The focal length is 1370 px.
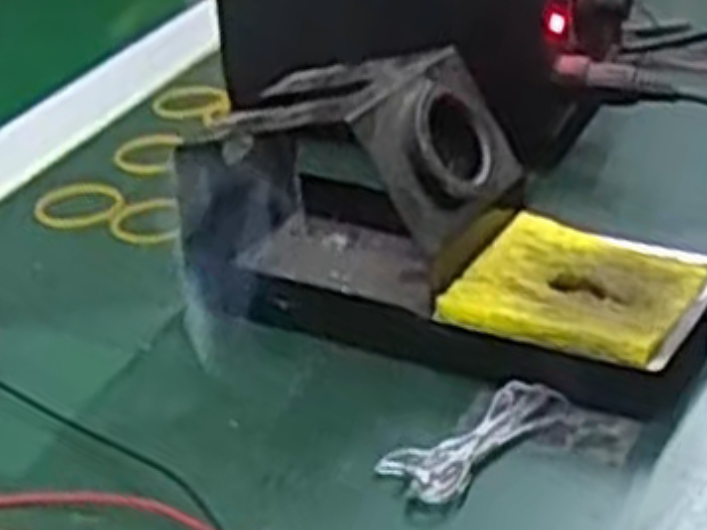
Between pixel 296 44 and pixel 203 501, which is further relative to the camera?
pixel 296 44

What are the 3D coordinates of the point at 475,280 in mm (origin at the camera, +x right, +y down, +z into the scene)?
(37, 5, 410)

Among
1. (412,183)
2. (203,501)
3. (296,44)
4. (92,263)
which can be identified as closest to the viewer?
(203,501)

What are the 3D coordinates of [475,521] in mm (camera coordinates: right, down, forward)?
(31, 66, 352)

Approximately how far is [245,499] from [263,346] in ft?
0.252

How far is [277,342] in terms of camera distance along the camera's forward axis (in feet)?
1.416

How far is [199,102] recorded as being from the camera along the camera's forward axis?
59.7 cm

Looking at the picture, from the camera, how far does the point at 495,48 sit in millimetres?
519

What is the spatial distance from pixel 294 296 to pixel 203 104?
0.611 feet

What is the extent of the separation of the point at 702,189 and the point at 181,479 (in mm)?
245

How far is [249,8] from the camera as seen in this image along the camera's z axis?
548 millimetres

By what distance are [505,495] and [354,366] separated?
80 millimetres

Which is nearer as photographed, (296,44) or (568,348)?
(568,348)

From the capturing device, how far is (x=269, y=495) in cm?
36.3

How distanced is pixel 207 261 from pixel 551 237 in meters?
0.109

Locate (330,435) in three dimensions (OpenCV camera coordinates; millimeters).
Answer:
(-6, 48, 389)

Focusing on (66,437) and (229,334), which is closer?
(66,437)

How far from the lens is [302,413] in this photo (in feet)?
1.307

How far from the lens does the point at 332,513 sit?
1.167 ft

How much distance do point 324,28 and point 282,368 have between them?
173 millimetres

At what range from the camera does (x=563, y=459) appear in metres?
0.373

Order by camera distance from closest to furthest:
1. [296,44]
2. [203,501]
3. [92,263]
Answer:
[203,501] → [92,263] → [296,44]

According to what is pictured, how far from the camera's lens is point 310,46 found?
0.546 meters
